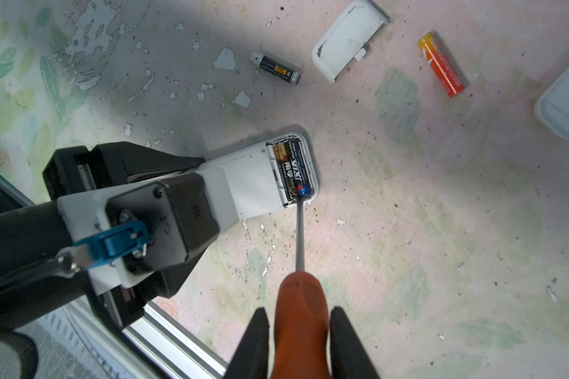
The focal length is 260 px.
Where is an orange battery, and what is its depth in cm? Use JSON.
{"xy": [439, 62], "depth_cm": 17.2}
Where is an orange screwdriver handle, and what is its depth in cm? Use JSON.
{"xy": [300, 370], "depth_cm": 6.6}
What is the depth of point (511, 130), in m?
0.17
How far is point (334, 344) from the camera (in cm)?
7.7
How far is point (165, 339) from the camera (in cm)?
28.0
